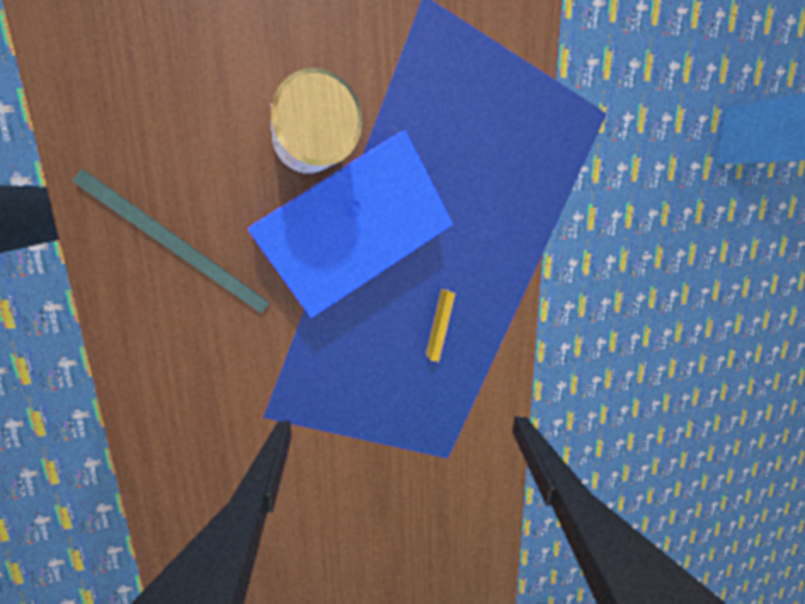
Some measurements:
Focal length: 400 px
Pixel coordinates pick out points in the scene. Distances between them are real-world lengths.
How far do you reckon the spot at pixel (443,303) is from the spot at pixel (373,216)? 5.5 in
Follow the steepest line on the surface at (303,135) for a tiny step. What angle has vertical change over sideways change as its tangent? 0 deg
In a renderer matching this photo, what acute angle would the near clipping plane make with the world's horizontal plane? 23 deg
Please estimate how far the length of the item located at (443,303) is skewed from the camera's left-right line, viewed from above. 77 deg
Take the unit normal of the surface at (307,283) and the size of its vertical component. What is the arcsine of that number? 90 deg
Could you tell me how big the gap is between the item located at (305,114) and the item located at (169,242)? 4.9 in
